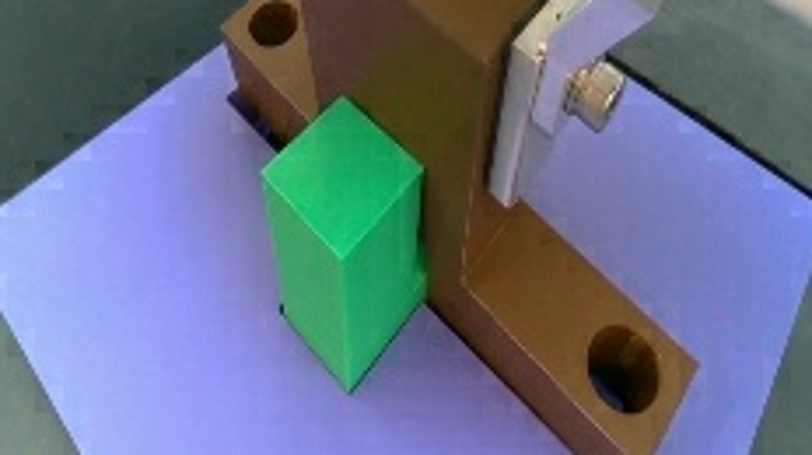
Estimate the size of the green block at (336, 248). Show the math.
Actual size: about 5.5 cm
Edge pixels: (284, 301), (418, 168)
Apparent size = sqrt((418 - 284)^2 + (301 - 168)^2) = 189 px
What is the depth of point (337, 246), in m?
0.131
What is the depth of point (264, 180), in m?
0.142
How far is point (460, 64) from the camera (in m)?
0.110
